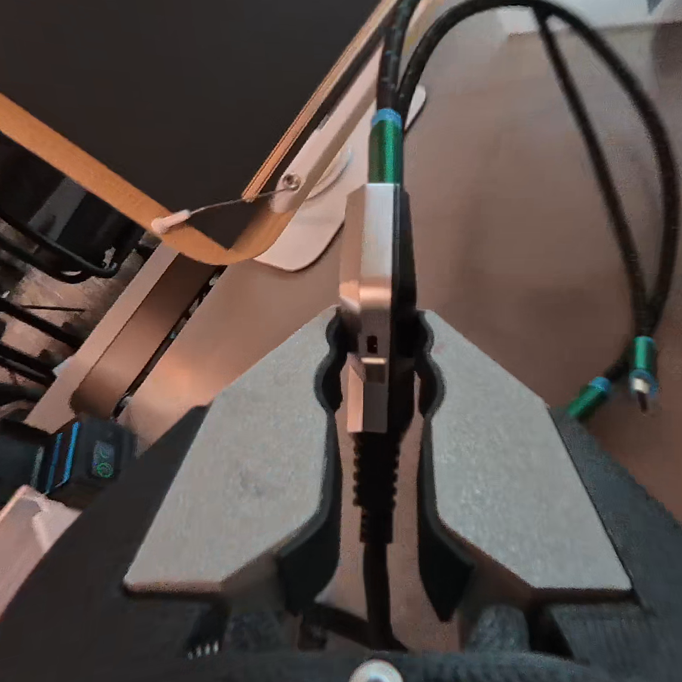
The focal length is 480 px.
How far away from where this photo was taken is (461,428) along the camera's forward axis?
87mm

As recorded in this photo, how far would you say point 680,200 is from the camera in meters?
0.26

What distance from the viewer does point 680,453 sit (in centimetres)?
20.3

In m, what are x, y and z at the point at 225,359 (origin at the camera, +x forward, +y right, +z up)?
(0.440, -0.100, -0.017)

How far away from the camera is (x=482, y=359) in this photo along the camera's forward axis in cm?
10.6

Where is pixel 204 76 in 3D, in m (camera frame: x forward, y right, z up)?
(0.332, -0.087, 0.173)

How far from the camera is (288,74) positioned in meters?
0.34

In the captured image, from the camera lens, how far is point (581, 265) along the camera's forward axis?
280mm

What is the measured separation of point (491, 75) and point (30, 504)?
48.3 cm

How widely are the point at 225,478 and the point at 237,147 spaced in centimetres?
30.0

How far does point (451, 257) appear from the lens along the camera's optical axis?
34.6cm

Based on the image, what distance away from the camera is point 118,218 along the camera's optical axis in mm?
1797

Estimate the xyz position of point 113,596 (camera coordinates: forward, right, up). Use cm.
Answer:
(6.4, -2.9, -3.3)

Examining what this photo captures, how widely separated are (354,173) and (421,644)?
0.39m

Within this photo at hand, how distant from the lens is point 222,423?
0.09 m
